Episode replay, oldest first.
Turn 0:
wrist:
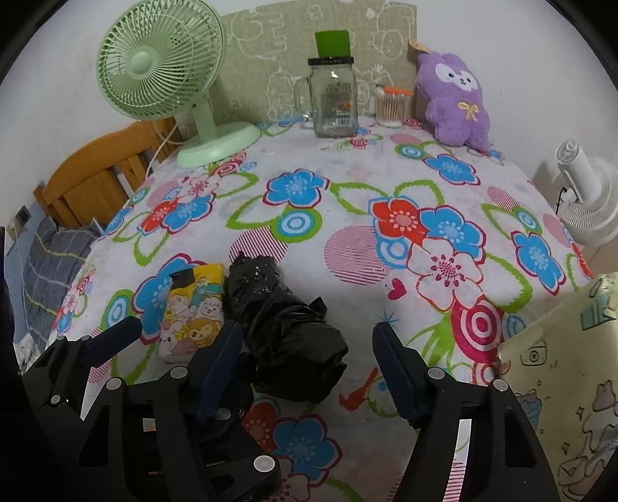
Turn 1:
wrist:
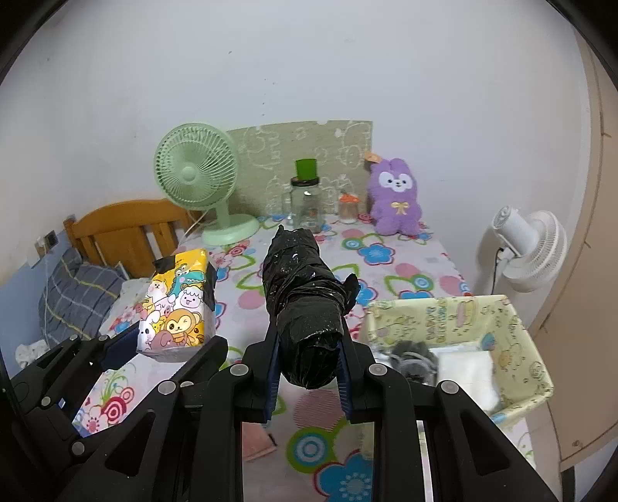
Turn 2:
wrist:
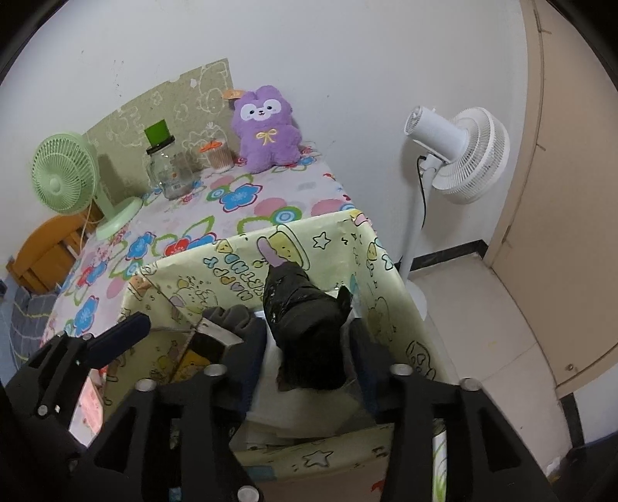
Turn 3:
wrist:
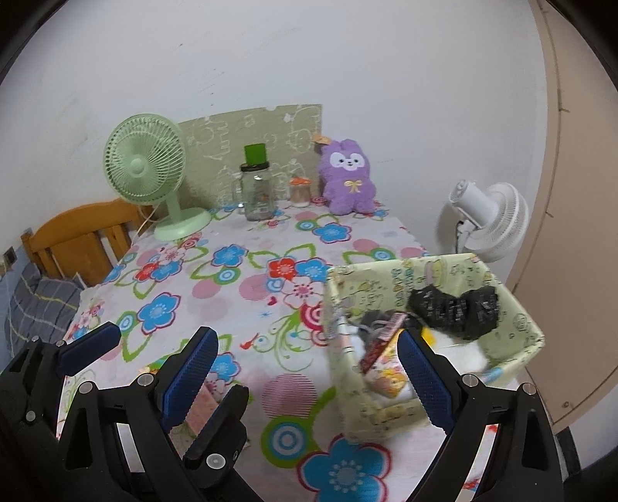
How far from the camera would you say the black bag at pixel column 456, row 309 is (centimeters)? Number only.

20.0

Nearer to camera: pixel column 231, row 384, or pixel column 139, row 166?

pixel column 231, row 384

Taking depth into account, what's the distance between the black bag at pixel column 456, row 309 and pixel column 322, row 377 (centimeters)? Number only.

15.8

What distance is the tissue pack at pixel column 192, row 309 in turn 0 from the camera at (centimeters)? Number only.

14.5

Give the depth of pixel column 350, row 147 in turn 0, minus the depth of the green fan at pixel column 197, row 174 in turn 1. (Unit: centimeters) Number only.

-13.0

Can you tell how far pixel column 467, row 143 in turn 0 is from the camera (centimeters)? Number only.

30.9

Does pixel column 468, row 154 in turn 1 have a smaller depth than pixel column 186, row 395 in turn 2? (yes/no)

no

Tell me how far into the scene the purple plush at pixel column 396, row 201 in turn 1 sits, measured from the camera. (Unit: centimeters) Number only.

54.7

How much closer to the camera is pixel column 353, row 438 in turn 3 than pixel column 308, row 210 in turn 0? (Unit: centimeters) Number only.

8.2

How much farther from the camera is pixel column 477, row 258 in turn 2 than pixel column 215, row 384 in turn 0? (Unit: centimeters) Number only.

100.9

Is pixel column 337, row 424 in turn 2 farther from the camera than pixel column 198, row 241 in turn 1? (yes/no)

no

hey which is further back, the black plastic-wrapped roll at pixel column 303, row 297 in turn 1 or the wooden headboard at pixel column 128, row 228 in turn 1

wooden headboard

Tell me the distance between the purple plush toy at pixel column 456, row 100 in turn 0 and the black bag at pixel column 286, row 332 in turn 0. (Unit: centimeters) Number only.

43.4

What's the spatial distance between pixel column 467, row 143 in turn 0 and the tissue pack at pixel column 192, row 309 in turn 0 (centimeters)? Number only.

46.6

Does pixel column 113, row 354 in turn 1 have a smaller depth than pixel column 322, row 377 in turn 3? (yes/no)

yes

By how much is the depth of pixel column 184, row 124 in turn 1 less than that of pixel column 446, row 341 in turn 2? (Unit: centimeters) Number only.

45.0

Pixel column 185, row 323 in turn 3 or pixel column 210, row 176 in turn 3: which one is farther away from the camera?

pixel column 210, row 176 in turn 3

